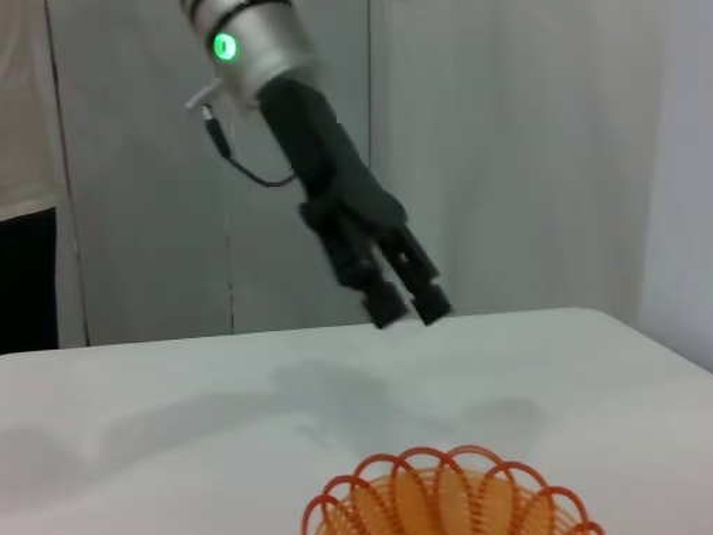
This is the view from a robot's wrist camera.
I'm trying to tell which is farther from the camera, point column 435, row 530 or point column 442, row 81.
point column 442, row 81

Distance of point column 435, row 530 relative to point column 442, row 81? Round it.
128 cm

Could you check which is nearer to the camera, point column 368, row 436 or point column 186, row 288?
point column 368, row 436

Could you estimate how far point column 17, row 412 is from the camera? Round it.
64 cm

Next: point column 655, row 470 or point column 194, row 205, which is closer to the camera?
point column 655, row 470

